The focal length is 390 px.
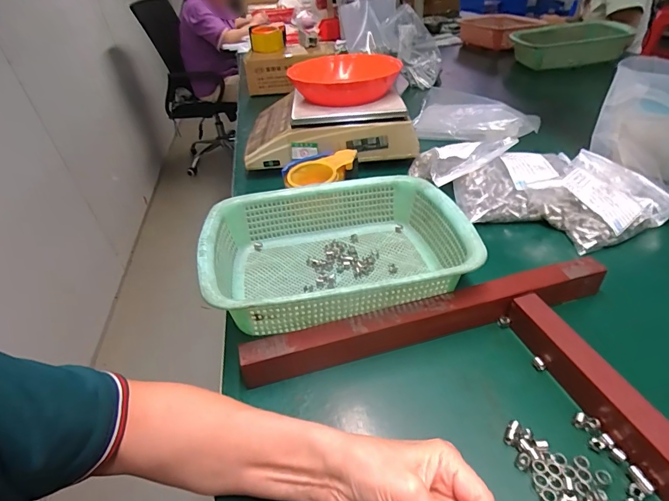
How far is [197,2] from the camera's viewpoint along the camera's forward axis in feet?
6.332

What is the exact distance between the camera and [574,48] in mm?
1067

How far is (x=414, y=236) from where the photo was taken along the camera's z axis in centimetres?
54.7

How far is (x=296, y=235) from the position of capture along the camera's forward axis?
561 millimetres

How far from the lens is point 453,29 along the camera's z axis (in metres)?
1.677

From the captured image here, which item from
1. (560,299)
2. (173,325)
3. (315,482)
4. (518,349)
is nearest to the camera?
(315,482)

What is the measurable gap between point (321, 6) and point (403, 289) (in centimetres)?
194.6

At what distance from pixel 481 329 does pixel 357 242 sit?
0.672 ft

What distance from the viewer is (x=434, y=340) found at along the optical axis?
0.416m

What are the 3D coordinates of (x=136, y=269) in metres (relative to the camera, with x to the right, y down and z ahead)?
(-0.996, 0.093, 1.959)

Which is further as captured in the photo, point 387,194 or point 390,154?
point 390,154

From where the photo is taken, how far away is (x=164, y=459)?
29.8 cm

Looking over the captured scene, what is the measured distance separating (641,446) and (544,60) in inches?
43.35

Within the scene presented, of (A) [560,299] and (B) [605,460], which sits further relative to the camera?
(A) [560,299]

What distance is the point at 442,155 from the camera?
657 mm

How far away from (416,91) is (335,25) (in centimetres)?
79.7

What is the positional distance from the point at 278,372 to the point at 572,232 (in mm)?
432

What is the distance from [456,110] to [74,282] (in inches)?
93.94

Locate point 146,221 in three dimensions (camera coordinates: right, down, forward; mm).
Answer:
(-1016, -156, 2107)

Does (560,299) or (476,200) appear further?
(476,200)

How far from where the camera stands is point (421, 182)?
0.533m

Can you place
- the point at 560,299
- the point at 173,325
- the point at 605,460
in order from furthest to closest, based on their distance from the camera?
the point at 173,325 > the point at 560,299 > the point at 605,460

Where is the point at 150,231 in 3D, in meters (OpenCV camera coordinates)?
(-0.959, -0.100, 2.035)
